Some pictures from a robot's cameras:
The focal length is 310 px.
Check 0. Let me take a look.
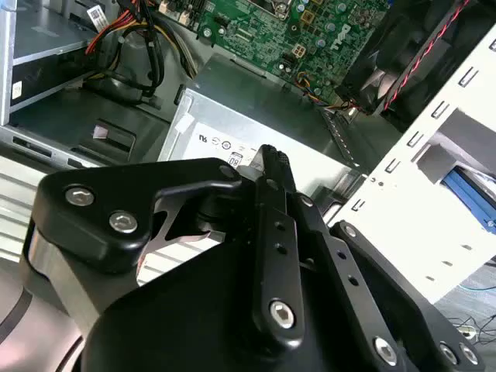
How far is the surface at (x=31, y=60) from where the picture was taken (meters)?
I'd say 0.218 metres.
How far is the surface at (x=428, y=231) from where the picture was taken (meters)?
0.457 metres from the camera.
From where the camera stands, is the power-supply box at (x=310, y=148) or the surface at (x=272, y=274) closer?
Looks like the surface at (x=272, y=274).
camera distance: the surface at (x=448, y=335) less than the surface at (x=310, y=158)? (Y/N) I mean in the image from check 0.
Y.
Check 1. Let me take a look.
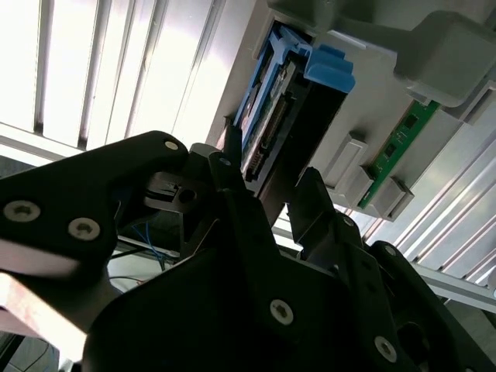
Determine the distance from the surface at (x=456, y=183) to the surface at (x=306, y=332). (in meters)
I get 0.321 metres.
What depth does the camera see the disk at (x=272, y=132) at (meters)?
Somewhere near 0.120 metres.
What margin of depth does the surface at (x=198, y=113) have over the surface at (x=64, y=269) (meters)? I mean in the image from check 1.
Around 0.214 metres deeper.
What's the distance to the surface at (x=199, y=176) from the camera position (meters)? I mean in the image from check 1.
It's about 0.112 metres away.
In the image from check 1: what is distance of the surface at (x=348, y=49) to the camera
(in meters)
0.241 metres.
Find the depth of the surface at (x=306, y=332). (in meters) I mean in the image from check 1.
Depth: 0.067 metres.
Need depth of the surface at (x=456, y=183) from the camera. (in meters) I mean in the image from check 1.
The camera is 0.313 metres from the surface at (x=456, y=183).
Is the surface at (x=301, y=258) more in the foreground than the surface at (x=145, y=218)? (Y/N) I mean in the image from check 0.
N.
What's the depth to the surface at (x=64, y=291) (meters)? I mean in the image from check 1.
Roughly 0.064 metres from the viewpoint.
